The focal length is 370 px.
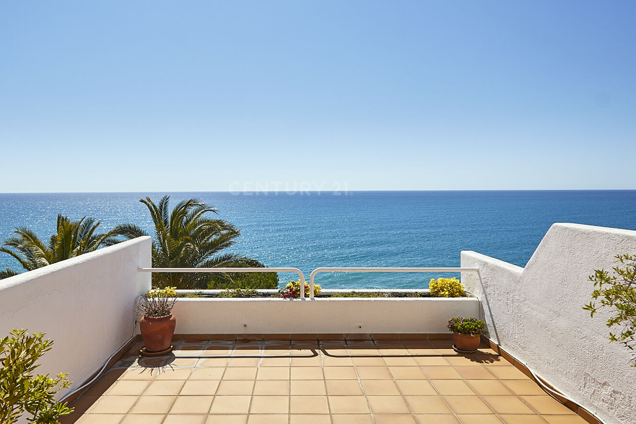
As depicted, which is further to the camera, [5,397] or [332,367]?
[332,367]

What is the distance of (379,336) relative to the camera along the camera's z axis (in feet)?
16.7

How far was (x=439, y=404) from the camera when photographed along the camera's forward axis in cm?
358

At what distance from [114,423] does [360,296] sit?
11.2ft

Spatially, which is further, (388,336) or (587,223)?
(587,223)

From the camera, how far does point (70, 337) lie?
332cm

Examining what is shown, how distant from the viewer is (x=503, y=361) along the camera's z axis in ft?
14.8

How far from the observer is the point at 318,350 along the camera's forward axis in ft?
15.3

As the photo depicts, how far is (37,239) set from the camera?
8670 mm

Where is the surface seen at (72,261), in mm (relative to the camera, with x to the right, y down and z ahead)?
(-2351, 474, 3431)

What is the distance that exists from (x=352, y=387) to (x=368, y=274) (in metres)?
32.9

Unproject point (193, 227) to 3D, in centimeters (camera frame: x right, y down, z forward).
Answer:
(-362, 46, 1054)

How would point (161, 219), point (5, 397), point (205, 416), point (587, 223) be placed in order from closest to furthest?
1. point (5, 397)
2. point (205, 416)
3. point (161, 219)
4. point (587, 223)

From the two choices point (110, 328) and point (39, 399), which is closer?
point (39, 399)

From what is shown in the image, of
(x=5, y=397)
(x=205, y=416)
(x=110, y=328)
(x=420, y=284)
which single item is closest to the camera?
(x=5, y=397)

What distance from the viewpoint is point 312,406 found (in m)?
3.46

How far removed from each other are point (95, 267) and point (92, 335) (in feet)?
2.22

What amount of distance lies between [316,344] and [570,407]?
8.40 feet

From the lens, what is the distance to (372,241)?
4254cm

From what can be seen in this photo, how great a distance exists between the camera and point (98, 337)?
3861 mm

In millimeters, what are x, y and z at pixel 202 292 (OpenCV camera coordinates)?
(-1722, 1189, 5477)

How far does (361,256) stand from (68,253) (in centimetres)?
2862

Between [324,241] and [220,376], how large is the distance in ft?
127
